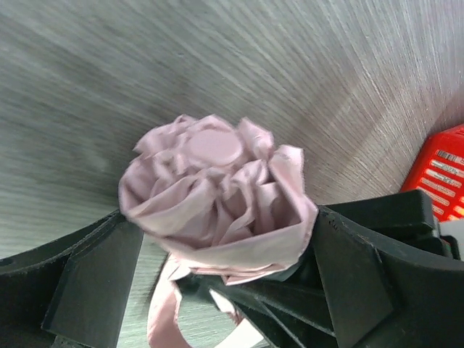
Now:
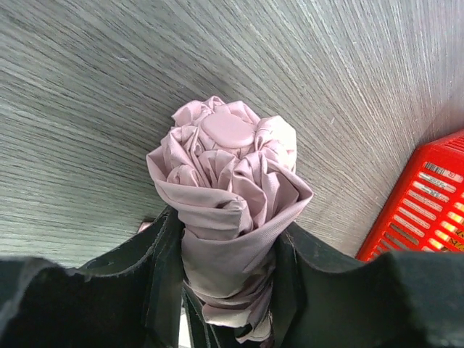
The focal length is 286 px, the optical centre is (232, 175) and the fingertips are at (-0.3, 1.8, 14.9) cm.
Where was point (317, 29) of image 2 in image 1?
[335, 26]
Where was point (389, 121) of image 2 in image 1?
[401, 110]
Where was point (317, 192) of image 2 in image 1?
[334, 177]
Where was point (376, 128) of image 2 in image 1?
[389, 117]
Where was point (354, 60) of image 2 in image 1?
[367, 53]
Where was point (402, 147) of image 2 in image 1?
[414, 136]
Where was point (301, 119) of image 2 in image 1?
[319, 107]
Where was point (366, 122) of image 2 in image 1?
[379, 110]
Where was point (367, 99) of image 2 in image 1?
[380, 89]
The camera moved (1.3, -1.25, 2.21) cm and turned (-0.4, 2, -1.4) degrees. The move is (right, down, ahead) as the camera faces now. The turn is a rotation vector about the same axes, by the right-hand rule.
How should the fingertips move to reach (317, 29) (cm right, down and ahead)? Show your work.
Match in image 1: (335, 26)
Lens distortion: small
Corrected for the turn = (335, 26) rotated by (0.4, -2, 1.4) degrees = (328, 28)
Disparity in x = 328 - 317 = 11 px
Pixels from centre = 328 - 232 = 96 px
Depth = (focal length · move right - pixels from centre · move ahead) / disparity = (286 · 1.3 - 96 · 2.21) / 11 = (371.8 - 212.16) / 11 = 159.64 / 11 = 14.5 cm
Right of the camera = (x - centre x) · depth / focal length = (317 - 232) · 14.5 / 286 = 4.3 cm
Down from the camera = (y - centre y) · depth / focal length = (29 - 175) · 14.5 / 286 = -7.4 cm
From the fingertips = (right, down, depth) - fingertips = (4.3, -7.4, 14.5) - (-0.3, 1.8, 14.9) = (4.6, -9.2, -0.4) cm
Would closing now pinch that exact spot? no
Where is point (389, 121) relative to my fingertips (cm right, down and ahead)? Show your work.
Match in image 1: (401, 110)
Lens distortion: small
Corrected for the turn = (401, 110) rotated by (0.4, -2, 1.4) degrees = (390, 113)
Disparity in y = 113 - 121 = -8 px, too small to triangulate
Depth ≈ 26.5 cm
Right of the camera ≈ 14.7 cm
Down from the camera ≈ -5.1 cm
From the fingertips = (right, down, depth) - fingertips = (14.7, -5.1, 26.5) - (-0.3, 1.8, 14.9) = (15.0, -6.9, 11.6) cm
Would closing now pinch that exact spot? no
